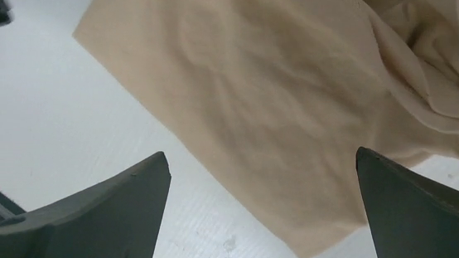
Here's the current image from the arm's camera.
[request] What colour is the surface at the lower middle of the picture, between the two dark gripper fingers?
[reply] The surface is white or very light grey.
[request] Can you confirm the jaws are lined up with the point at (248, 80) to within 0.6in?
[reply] no
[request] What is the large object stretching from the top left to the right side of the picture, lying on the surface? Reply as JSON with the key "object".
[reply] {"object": "piece of fabric"}
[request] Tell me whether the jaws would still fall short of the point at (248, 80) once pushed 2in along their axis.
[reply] yes
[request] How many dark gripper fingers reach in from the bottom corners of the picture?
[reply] Two fingers
